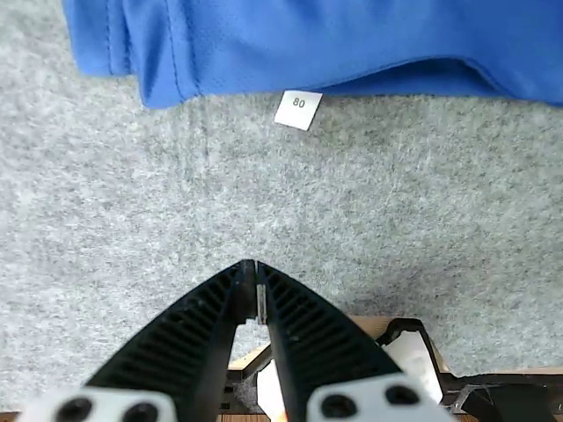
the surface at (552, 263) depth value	8 in
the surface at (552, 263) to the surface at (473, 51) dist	5 in
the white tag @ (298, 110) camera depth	6 in
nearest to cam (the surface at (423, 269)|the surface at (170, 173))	the surface at (170, 173)
